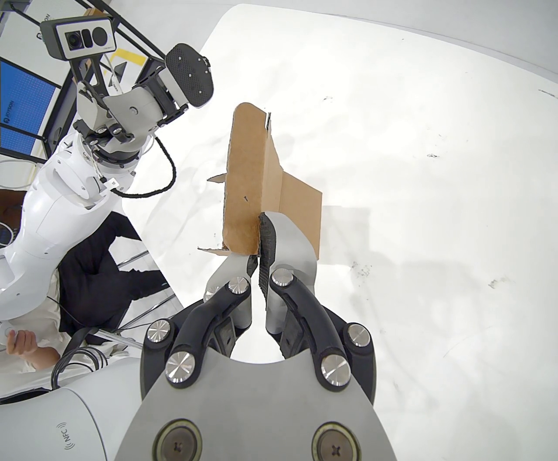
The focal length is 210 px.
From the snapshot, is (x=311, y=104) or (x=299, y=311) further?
(x=311, y=104)

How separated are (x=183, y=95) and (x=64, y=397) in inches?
18.43

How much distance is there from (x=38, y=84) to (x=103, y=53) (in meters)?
4.75

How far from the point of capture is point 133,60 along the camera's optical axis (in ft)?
7.25

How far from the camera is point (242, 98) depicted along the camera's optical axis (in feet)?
1.37

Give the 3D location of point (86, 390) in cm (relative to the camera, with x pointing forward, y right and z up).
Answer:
(32.5, -28.1, -26.4)

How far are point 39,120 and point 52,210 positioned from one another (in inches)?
183.46

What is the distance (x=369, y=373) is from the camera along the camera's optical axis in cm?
6.1

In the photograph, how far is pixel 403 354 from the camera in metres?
0.24

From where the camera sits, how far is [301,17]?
0.37 metres

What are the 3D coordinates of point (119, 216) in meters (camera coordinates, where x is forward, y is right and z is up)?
(1.081, -0.727, 0.053)

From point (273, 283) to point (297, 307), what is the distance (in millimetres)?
14

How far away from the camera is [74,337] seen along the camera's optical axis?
817 mm

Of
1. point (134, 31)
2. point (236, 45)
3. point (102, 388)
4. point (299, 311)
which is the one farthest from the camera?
point (134, 31)

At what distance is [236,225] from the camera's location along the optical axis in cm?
11.0

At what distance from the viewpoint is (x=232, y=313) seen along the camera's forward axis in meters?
0.08

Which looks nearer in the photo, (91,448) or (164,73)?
(164,73)
